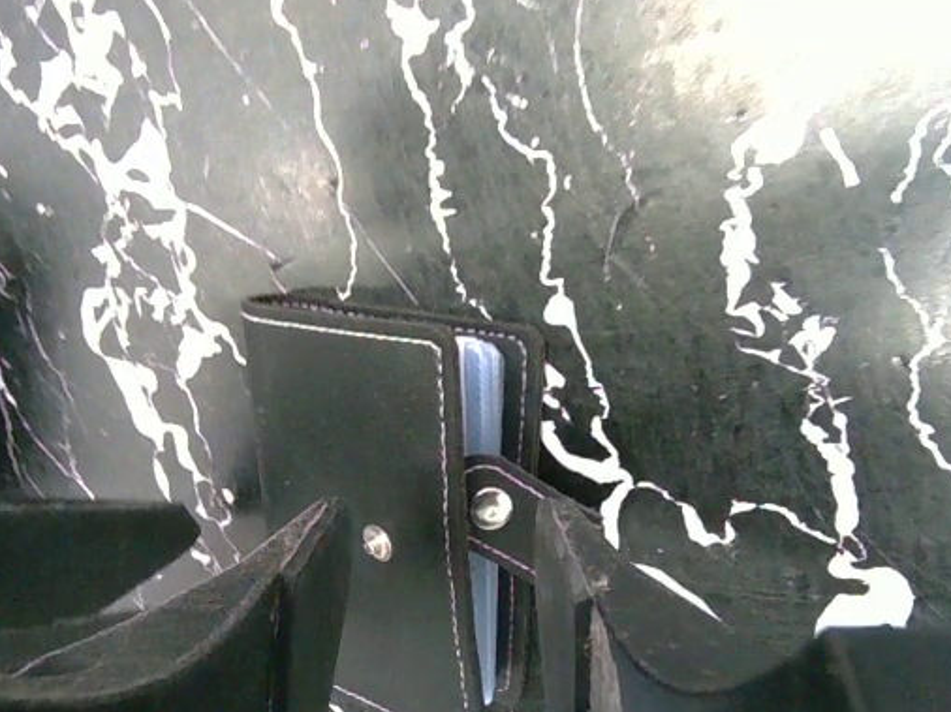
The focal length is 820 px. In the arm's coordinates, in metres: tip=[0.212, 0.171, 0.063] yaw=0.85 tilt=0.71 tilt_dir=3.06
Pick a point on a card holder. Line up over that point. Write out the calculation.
Card holder: at (354, 367)
Going straight down, the gripper lands at: (499, 469)
Gap right in the picture ≈ -0.032 m
Gap up in the picture ≈ 0.020 m
Picture right, in the arm's axes = (cos(yaw), sin(yaw)) = (cos(0.85), sin(0.85)) = (0.660, 0.751)
Picture up, in the arm's axes = (-sin(yaw), cos(yaw)) = (-0.751, 0.660)
Move = gap right × picture right + gap up × picture up = -0.032 × (0.660, 0.751) + 0.020 × (-0.751, 0.660) = (-0.036, -0.011) m
Goal = tip + move = (0.212, 0.171) + (-0.036, -0.011) = (0.176, 0.160) m
Length of the move = √((-0.036)² + (-0.011)²) = 0.038 m
Lined up before the move (within 0.02 m)? 0.038 ≥ 0.02, so no
